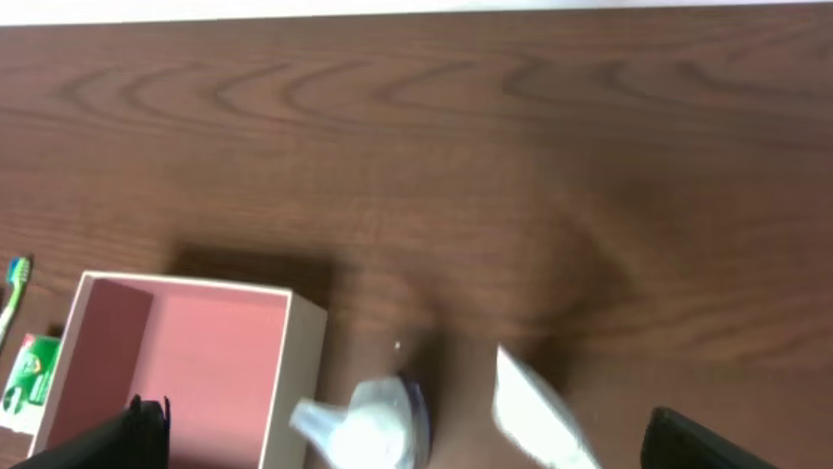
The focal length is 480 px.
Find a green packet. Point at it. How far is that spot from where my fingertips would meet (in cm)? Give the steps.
Where the fingertips would meet: pixel (402, 443), depth ≈ 9.5 cm
Green packet: pixel (23, 402), depth ≈ 44.9 cm
Forward = object depth - fingertip depth = 44.9 - 9.5 = 35.4 cm
Right of the fingertips ≈ -35.7 cm
Down from the fingertips ≈ 9.4 cm
Total distance = sqrt(forward^2 + right^2 + down^2) = sqrt(35.4^2 + (-35.7)^2 + 9.4^2) = 51.1 cm
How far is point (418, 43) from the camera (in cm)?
52.2
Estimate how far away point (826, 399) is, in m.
0.372
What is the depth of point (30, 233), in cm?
53.7
